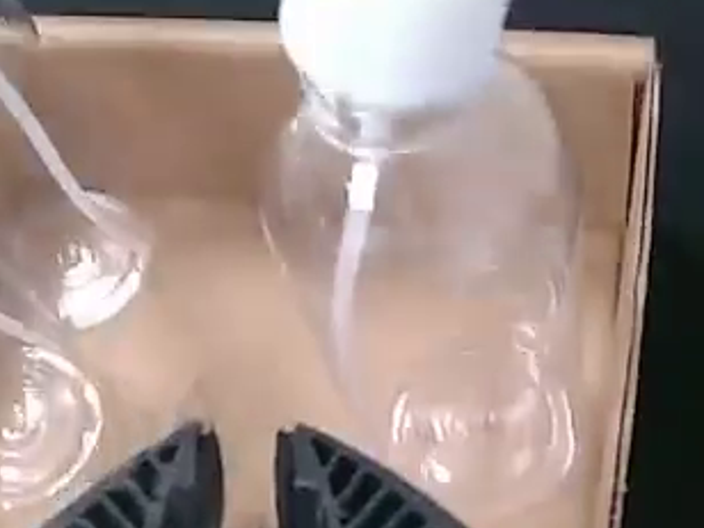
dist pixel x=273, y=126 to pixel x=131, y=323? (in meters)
0.060 m.
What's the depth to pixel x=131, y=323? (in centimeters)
25.0 cm.
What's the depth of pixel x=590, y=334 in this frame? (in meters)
0.219 m.
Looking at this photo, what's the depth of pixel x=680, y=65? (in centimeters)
25.6 cm.
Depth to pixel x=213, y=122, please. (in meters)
0.238 m.
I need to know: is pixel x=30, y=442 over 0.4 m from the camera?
No.
